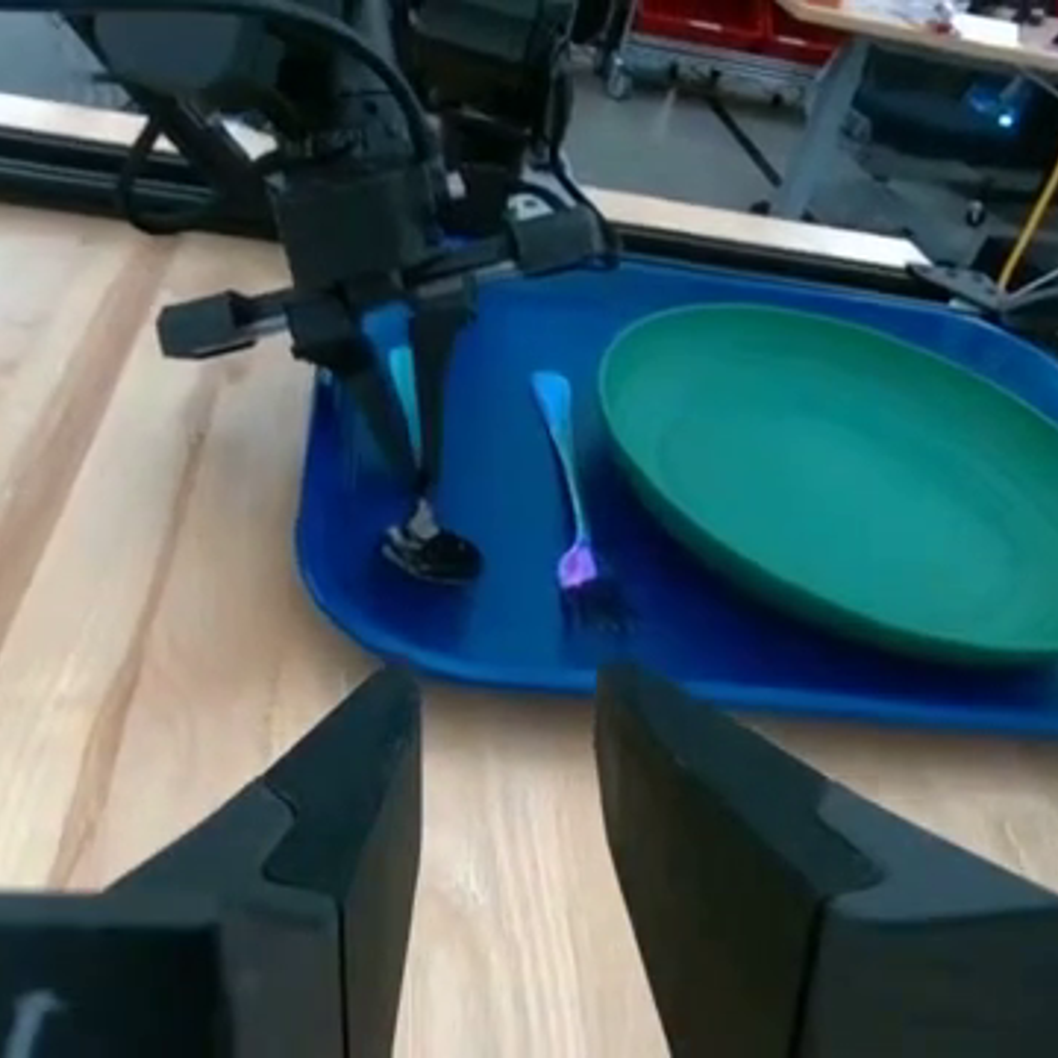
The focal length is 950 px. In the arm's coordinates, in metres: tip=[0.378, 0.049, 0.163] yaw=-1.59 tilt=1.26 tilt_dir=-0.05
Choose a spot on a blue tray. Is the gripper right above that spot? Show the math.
Blue tray: at (483, 633)
Spot straight below the gripper: below the image
Gap right in the image ≈ 0.033 m
Gap up in the image ≈ 0.175 m
Image right, in the arm's axes = (cos(yaw), sin(yaw)) = (cos(-1.59), sin(-1.59)) = (-0.019, -1.000)
Image up, in the arm's axes = (-sin(yaw), cos(yaw)) = (1.000, -0.019)
Move = gap right * image right + gap up * image up = 0.033 * (-0.019, -1.000) + 0.175 * (1.000, -0.019) = (0.174, -0.036) m
New position = tip + move = (0.378, 0.049) + (0.174, -0.036) = (0.552, 0.013) m
Length of the move = sqrt(0.174^2 + (-0.036)^2) = 0.178 m
Lined up (within 0.02 m)? 0.178 >= 0.02, so no
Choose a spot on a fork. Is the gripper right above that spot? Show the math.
Fork: at (589, 586)
Spot straight below the gripper: below the image
Gap right in the image ≈ 0.077 m
Gap up in the image ≈ 0.207 m
Image right, in the arm's axes = (cos(yaw), sin(yaw)) = (cos(-1.59), sin(-1.59)) = (-0.019, -1.000)
Image up, in the arm's axes = (-sin(yaw), cos(yaw)) = (1.000, -0.019)
Move = gap right * image right + gap up * image up = 0.077 * (-0.019, -1.000) + 0.207 * (1.000, -0.019) = (0.206, -0.081) m
New position = tip + move = (0.378, 0.049) + (0.206, -0.081) = (0.584, -0.032) m
Length of the move = sqrt(0.206^2 + (-0.081)^2) = 0.221 m
Lined up (within 0.02 m)? 0.221 >= 0.02, so no
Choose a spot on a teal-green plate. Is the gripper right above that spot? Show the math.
Teal-green plate: at (856, 474)
Spot straight below the gripper: below the image
Gap right in the image ≈ 0.222 m
Gap up in the image ≈ 0.304 m
Image right, in the arm's axes = (cos(yaw), sin(yaw)) = (cos(-1.59), sin(-1.59)) = (-0.019, -1.000)
Image up, in the arm's axes = (-sin(yaw), cos(yaw)) = (1.000, -0.019)
Move = gap right * image right + gap up * image up = 0.222 * (-0.019, -1.000) + 0.304 * (1.000, -0.019) = (0.300, -0.228) m
New position = tip + move = (0.378, 0.049) + (0.300, -0.228) = (0.678, -0.179) m
Length of the move = sqrt(0.300^2 + (-0.228)^2) = 0.377 m
Lined up (within 0.02 m)? 0.377 >= 0.02, so no
